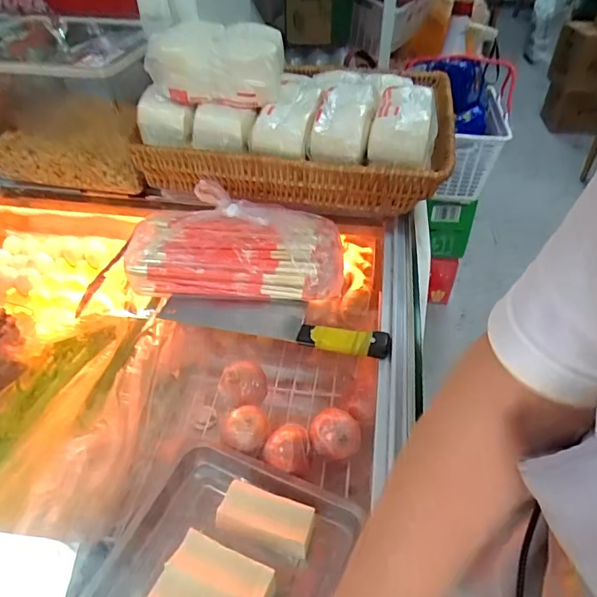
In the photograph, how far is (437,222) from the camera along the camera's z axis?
4.437 feet

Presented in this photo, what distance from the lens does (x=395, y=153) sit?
1.809 ft

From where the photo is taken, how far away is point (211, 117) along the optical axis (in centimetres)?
57.7

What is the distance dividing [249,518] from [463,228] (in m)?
1.120

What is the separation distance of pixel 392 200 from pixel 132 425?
488 millimetres

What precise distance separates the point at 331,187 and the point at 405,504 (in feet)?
1.339

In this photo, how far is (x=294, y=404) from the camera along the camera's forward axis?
79.0 centimetres

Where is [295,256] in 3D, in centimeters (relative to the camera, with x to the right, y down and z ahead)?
(-0.3, -5.1, 56.7)

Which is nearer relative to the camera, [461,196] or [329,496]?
[329,496]

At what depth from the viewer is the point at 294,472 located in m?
0.646

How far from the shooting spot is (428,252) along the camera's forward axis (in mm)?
618

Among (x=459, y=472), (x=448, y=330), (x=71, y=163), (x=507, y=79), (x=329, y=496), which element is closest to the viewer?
(x=459, y=472)

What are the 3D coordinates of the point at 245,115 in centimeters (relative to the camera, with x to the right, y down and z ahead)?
(-6.6, -22.7, 57.7)

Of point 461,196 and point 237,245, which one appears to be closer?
point 237,245

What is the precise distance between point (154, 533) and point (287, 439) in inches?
8.49

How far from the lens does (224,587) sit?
53.4 centimetres

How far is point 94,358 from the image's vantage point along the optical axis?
28.37 inches

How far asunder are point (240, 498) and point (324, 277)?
0.300 metres

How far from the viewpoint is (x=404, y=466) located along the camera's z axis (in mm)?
294

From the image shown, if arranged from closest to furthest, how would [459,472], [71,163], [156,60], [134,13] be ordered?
[459,472], [156,60], [71,163], [134,13]

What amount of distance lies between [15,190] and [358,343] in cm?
64.5

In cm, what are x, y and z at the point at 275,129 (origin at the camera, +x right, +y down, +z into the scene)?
(-2.8, -20.1, 55.5)

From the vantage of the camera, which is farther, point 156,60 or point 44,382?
point 44,382
